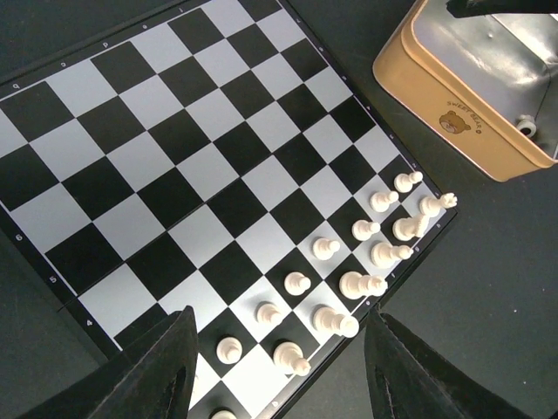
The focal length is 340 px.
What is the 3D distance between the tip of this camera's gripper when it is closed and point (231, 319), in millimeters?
136

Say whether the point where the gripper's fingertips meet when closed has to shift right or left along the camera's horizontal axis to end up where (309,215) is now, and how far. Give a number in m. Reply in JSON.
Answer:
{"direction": "right", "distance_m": 0.022}

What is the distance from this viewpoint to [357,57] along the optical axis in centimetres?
31.9

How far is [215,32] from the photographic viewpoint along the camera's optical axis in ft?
0.868

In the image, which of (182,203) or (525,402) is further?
(525,402)

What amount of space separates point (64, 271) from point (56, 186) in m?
0.053

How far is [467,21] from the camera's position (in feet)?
1.230

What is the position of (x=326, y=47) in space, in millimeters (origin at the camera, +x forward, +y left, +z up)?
(294, -40, 142)

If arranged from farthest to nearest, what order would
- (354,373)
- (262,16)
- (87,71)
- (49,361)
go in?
(262,16) > (354,373) > (87,71) > (49,361)

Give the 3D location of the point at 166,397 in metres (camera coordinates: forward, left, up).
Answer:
(0.078, 0.026, -0.043)

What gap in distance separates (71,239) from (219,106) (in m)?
0.134

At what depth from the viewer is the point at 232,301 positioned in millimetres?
225

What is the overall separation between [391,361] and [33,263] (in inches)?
8.24

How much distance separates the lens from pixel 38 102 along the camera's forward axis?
21.7 cm

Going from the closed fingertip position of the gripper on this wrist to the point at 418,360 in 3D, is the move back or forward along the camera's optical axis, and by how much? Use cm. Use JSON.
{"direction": "back", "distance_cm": 3.2}

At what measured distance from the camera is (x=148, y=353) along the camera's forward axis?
0.066m

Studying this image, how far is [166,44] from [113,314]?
0.191m

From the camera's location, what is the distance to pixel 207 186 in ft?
0.777

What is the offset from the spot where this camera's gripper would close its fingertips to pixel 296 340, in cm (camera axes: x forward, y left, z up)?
(13.6, -1.0, -5.4)

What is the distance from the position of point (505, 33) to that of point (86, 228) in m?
0.471

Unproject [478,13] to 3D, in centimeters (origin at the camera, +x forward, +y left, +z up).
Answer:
(27.0, -15.9, 15.8)

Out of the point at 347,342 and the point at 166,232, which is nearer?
the point at 166,232

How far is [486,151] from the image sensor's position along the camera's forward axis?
0.309m

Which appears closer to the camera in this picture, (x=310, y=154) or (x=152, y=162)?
(x=152, y=162)

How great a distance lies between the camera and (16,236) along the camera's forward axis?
0.650 feet

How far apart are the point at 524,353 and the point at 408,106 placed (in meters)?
0.249

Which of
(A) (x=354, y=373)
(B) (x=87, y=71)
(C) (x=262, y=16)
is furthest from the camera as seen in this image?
(C) (x=262, y=16)
